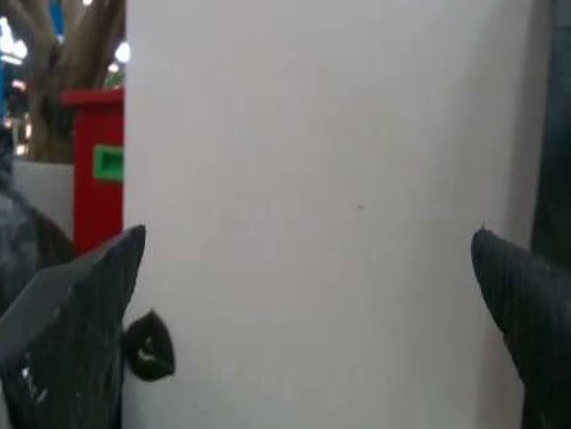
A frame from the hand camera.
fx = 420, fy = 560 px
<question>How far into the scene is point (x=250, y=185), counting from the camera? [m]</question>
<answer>0.463 m</answer>
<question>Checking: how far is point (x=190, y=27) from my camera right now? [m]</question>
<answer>0.462 m</answer>
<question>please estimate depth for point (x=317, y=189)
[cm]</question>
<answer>45.3 cm</answer>
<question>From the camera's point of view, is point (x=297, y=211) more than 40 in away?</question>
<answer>no</answer>
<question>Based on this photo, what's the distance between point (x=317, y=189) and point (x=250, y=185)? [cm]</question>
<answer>7.4 cm</answer>
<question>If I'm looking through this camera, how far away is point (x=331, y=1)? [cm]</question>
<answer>43.9 cm</answer>
